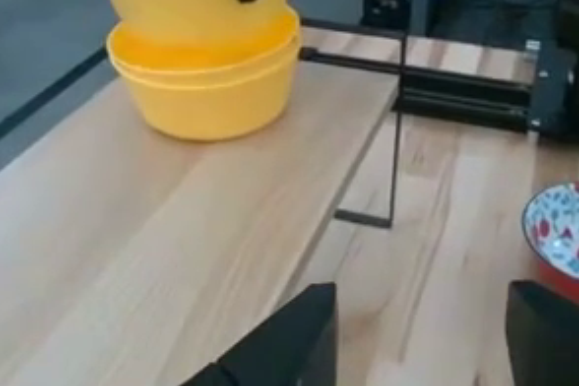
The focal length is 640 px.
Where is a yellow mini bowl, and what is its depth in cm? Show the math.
Location: (154, 62)
Edge pixels: (112, 58), (290, 43)
Apparent span = √((290 − 112)² + (58 − 43)²) = 179 px
True span ≈ 10.4 cm
Distance from the camera = focal length × true span / apparent span = 640 × 10.4 / 179 = 37.2 cm
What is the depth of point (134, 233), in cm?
33.2
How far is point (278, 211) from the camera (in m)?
0.348
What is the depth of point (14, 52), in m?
2.530
